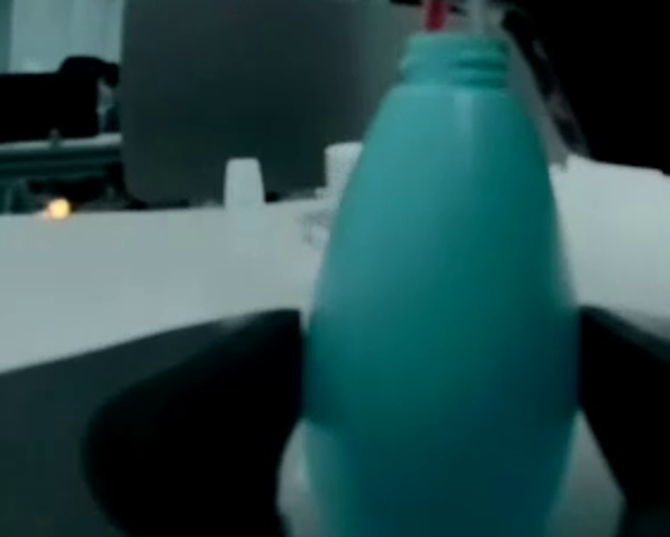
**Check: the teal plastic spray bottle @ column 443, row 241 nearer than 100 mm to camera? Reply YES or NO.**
YES

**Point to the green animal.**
I can't see the green animal here.

